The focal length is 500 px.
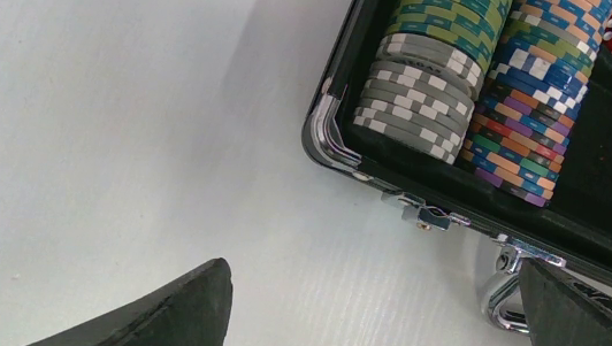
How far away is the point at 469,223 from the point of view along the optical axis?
17.2 cm

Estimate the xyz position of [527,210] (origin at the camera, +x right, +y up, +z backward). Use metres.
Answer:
(0.081, -0.014, -0.170)

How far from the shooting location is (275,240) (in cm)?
19.1

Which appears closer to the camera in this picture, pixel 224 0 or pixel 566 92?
pixel 566 92

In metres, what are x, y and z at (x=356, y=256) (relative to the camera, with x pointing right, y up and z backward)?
(0.020, -0.034, -0.197)

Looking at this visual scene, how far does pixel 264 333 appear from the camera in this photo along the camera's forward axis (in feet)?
0.620

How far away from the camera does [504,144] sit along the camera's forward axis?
0.169 meters

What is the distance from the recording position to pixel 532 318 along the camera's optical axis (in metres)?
0.129

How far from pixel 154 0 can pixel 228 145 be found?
0.182 ft

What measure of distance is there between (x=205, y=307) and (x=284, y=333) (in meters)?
0.069

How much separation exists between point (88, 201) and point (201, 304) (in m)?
0.074

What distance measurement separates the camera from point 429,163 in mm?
163

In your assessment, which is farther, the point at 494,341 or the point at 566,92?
the point at 494,341

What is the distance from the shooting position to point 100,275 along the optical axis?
17.9 centimetres

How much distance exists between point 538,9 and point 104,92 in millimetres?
157

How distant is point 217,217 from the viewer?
18.7 centimetres

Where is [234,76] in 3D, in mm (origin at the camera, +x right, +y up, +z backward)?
(-25, 35, -190)

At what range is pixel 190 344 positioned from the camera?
0.390ft

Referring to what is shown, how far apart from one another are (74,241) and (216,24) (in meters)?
0.091

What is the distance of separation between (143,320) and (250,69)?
11.4cm
